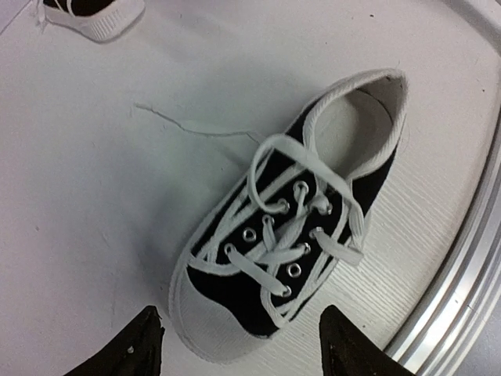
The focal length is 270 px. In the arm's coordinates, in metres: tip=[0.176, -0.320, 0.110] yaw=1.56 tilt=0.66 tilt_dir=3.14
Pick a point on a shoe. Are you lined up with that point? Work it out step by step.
Shoe: at (260, 254)
Spot straight below the gripper: (245, 288)
Gap right in the picture ~ 0.009 m
Gap up in the picture ~ 0.022 m
Picture right, in the arm's axes = (cos(yaw), sin(yaw)) = (cos(1.56), sin(1.56)) = (0.011, 1.000)
Picture up, in the arm's axes = (-sin(yaw), cos(yaw)) = (-1.000, 0.011)
Move = gap right * picture right + gap up * picture up = 0.009 * (0.011, 1.000) + 0.022 * (-1.000, 0.011) = (-0.022, 0.009) m
New position = tip + move = (0.176, -0.320) + (-0.022, 0.009) = (0.154, -0.311) m
Distance to move = sqrt((-0.022)**2 + 0.009**2) = 0.024 m
Lined up (within 0.02 m)? 0.024 >= 0.02, so no
